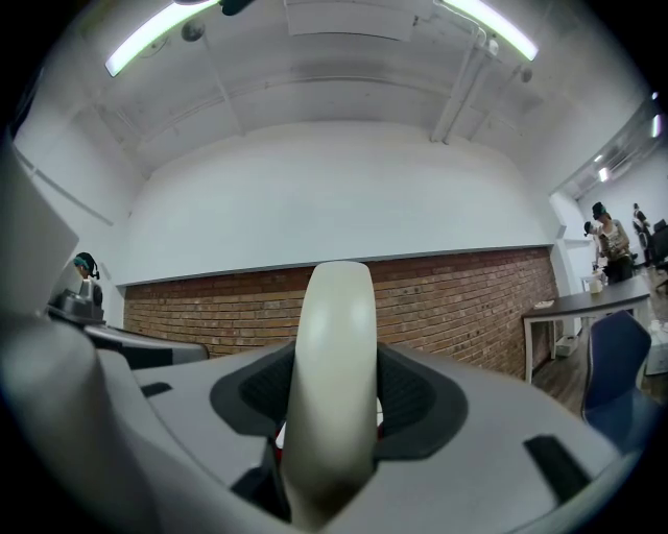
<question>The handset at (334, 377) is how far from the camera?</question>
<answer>70 mm</answer>
